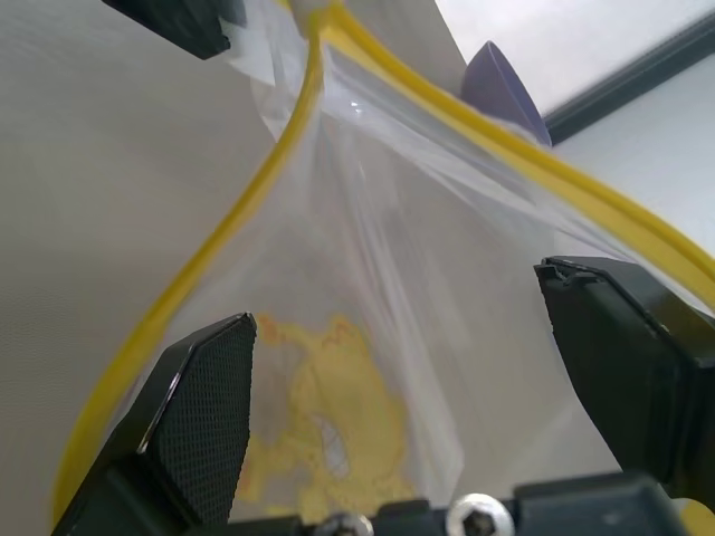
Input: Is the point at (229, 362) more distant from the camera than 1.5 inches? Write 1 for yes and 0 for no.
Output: 1
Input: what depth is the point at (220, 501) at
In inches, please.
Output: Roughly 3.0 inches.
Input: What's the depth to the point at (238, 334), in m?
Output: 0.101 meters or so.
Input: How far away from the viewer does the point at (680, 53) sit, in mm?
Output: Roughly 683 millimeters.
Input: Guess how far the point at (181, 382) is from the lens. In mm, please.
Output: The depth is 73 millimeters.
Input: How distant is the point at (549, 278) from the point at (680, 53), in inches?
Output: It's about 32.4 inches.
